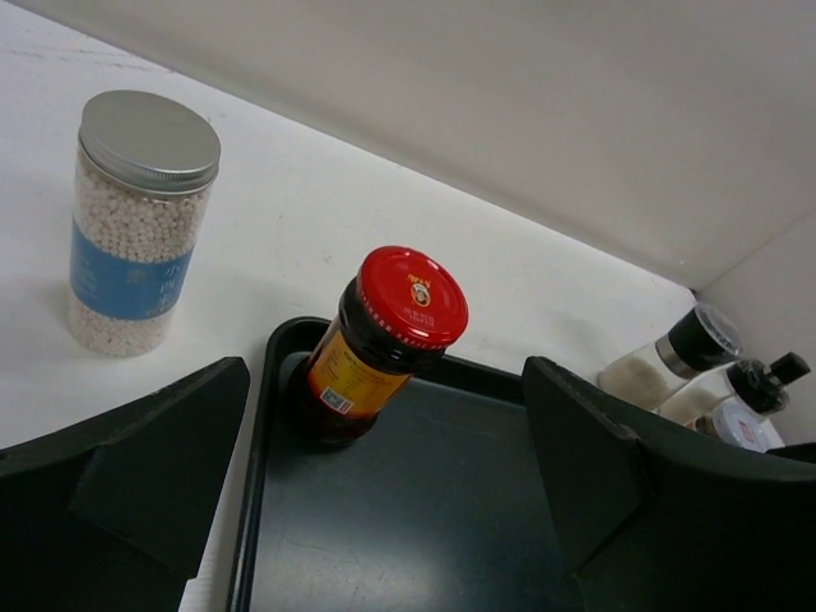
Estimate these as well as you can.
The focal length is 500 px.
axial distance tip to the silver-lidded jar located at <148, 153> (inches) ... 4
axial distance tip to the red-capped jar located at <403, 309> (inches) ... 3
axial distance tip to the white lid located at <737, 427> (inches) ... 5
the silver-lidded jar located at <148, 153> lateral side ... left
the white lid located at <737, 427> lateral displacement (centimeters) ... right 30
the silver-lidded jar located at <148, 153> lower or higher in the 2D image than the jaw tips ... higher
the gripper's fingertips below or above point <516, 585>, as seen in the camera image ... above
